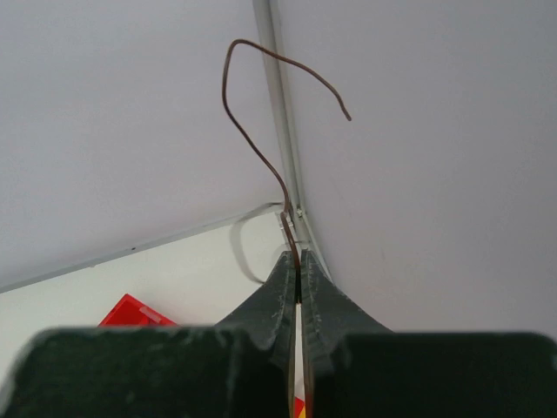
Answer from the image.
[request] Does the spot at (46, 37) fall at a range of less than 80 centimetres from the camera?
[reply] yes
[request] How far off is the spot at (229, 287) from whoever took this picture? No need to be exact.
[reply] It's roughly 74 centimetres from the lens.
[request] distance camera the spot at (2, 77)
No need to be exact.
[reply] Maybe 52 centimetres.
